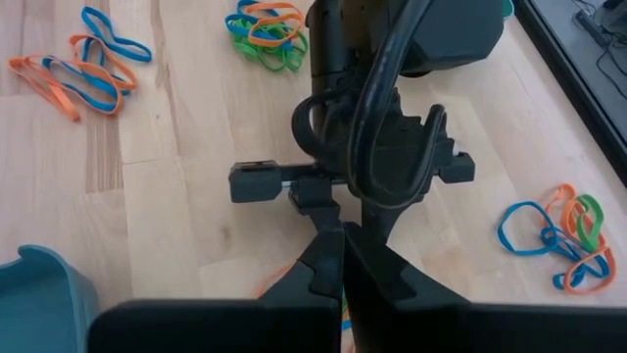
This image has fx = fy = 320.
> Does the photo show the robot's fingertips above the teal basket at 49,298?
yes
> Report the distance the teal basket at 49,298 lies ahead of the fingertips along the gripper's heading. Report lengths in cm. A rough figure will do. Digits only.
8
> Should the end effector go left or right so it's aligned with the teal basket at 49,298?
left
